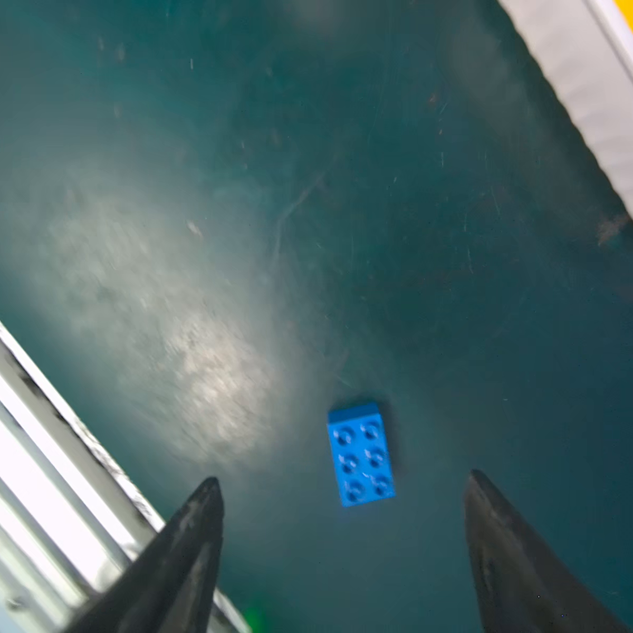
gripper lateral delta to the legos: 1.8 cm to the right
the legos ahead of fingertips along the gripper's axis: 8.3 cm
